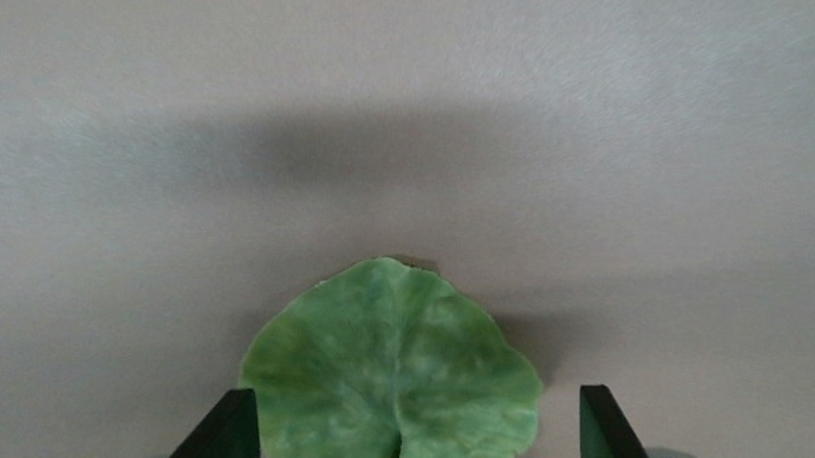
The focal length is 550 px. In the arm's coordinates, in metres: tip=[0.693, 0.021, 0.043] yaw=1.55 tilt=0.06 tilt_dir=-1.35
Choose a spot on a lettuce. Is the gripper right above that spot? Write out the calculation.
Lettuce: pixel (389, 406)
Going straight down, the gripper lands at: (434, 331)
Gap right in the image ≈ -0.018 m
Gap up in the image ≈ -0.031 m
Image right, in the arm's axes = (cos(yaw), sin(yaw)) = (cos(1.55), sin(1.55)) = (0.021, 1.000)
Image up, in the arm's axes = (-sin(yaw), cos(yaw)) = (-1.000, 0.021)
Move = gap right * image right + gap up * image up = -0.018 * (0.021, 1.000) + (-0.031) * (-1.000, 0.021) = (0.031, -0.019) m
Target = tip + move = (0.693, 0.021) + (0.031, -0.019) = (0.724, 0.002) m
Distance to move = sqrt(0.031^2 + (-0.019)^2) = 0.036 m
Lined up (within 0.02 m)? 0.036 >= 0.02, so no
